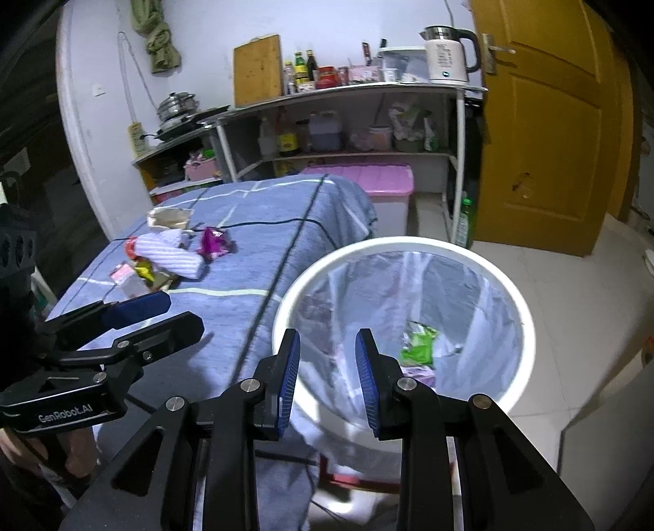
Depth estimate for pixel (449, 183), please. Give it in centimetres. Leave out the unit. 115.8
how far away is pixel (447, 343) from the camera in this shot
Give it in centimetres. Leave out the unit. 32.4
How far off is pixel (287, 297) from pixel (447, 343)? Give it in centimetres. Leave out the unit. 23.8
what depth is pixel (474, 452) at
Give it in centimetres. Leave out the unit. 4.8
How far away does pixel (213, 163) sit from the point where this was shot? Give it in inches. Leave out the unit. 40.5
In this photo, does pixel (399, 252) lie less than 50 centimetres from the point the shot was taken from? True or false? True
